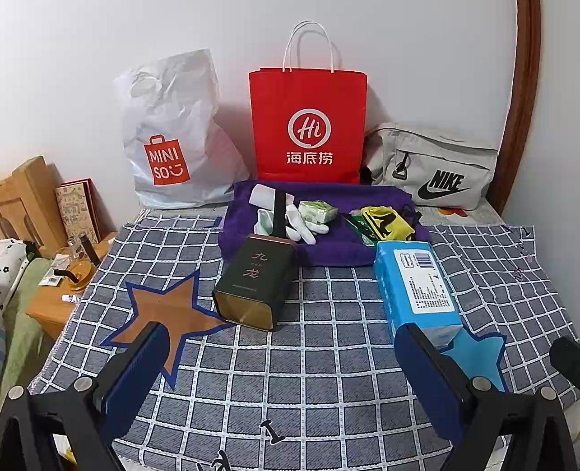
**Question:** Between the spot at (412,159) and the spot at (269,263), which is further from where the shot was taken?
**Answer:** spot at (412,159)

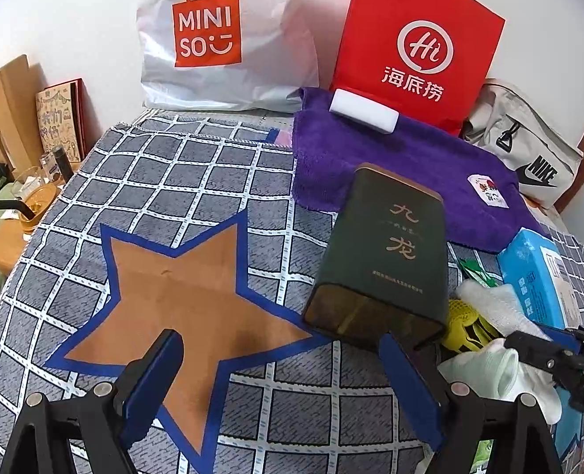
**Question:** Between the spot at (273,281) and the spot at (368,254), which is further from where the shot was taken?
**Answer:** spot at (273,281)

